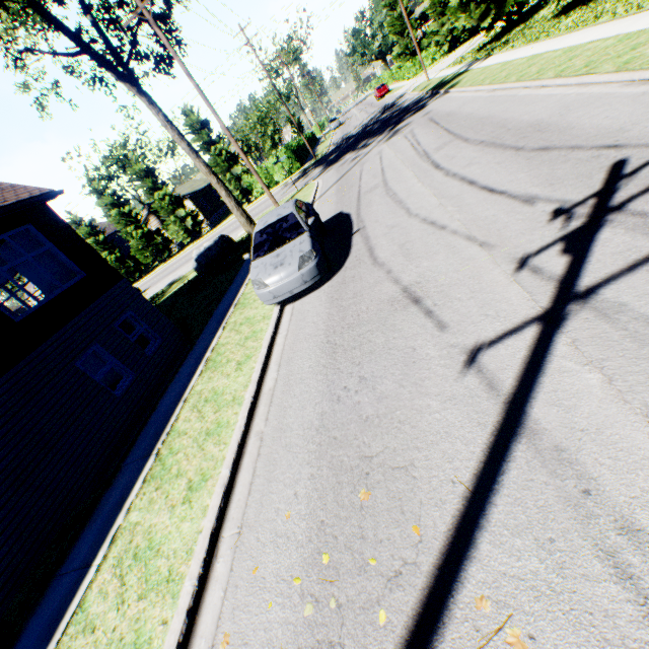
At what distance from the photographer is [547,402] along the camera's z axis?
2934 mm

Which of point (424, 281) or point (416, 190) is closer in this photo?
point (424, 281)

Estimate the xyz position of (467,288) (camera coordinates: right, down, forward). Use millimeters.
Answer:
(2097, -526, 4742)

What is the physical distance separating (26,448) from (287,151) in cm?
3261

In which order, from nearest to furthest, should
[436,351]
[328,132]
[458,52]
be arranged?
[436,351]
[458,52]
[328,132]

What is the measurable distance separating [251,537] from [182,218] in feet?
132

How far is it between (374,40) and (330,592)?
3373 inches

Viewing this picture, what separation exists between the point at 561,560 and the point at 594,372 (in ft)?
5.24

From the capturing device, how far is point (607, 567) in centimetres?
201

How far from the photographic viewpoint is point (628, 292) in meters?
3.29

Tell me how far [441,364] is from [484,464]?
52.7 inches

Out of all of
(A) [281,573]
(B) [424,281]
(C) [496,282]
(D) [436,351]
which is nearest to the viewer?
(A) [281,573]

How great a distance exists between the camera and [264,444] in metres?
4.69

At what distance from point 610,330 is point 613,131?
198 inches

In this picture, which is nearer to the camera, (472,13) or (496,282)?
(496,282)

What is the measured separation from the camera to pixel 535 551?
7.36 feet

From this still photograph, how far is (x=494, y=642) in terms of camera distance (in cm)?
204

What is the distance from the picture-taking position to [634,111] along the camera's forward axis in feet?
19.4

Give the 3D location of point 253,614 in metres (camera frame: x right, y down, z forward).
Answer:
(-0.66, 2.67, 3.00)

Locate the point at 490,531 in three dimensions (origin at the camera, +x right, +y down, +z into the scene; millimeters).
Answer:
(1258, 1574, 2463)

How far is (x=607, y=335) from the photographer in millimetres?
3074

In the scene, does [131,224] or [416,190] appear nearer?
[416,190]

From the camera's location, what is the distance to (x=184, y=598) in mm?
3385
